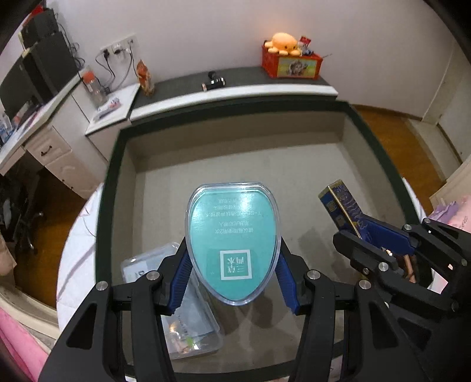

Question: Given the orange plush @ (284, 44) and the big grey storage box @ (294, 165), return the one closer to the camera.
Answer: That's the big grey storage box.

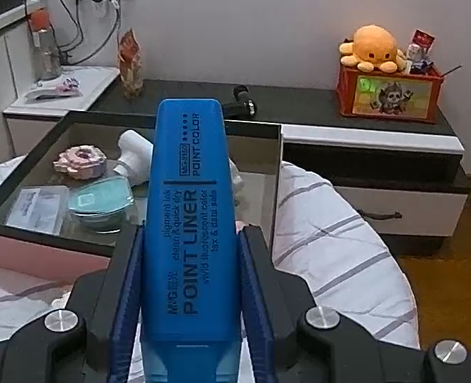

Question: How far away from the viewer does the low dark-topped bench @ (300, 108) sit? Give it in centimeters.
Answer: The camera is 138.0 cm from the low dark-topped bench @ (300, 108).

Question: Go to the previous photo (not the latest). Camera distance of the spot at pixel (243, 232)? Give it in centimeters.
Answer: Close to 9.1 cm.

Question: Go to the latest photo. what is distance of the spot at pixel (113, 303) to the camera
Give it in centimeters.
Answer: Around 8.0 cm.

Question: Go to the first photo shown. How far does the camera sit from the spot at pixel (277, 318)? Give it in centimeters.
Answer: Looks like 12.3 cm.

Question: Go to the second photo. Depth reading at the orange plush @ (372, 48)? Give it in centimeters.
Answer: Depth: 122.0 cm.

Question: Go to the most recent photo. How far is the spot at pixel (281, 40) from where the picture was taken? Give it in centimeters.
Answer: Maybe 143.7 cm.

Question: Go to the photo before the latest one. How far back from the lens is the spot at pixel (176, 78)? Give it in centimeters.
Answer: Roughly 92.9 cm from the viewpoint.

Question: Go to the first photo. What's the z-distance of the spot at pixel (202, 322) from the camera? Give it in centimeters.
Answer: It's roughly 10.3 cm from the lens.

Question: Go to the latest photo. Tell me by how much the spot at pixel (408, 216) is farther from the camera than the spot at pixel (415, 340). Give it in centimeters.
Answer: About 98.6 cm further away.

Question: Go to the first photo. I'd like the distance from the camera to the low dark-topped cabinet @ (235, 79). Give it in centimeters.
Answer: Somewhere near 86.5 cm.

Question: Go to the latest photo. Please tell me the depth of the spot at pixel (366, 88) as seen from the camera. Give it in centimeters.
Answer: It's about 128.3 cm away.

